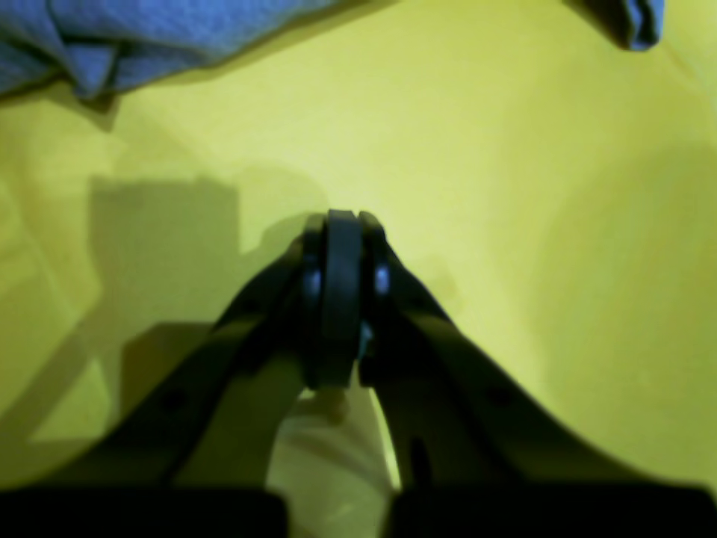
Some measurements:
Tell me the distance from the viewpoint to pixel <405, 68>. Measure in millimetres. Answer: 145 millimeters
Is pixel <691, 412> farther from the camera than pixel <217, 237>, or is it the other way around? Answer: pixel <691, 412>
What is the depth value of pixel <501, 86> (millimetres)? Answer: 151 millimeters
Measure how far pixel <405, 68> and pixel <691, 412> are from each other. Measure in millimetres. Answer: 168 millimeters
What's the camera's distance to pixel <576, 283> (millimetres)? Answer: 154 millimeters
what depth is pixel <281, 188> at
Measure in millimetres. Answer: 137 millimeters
Tell me the distance between the camera and pixel <500, 267>. Measure in millimetres. Answer: 149 millimeters
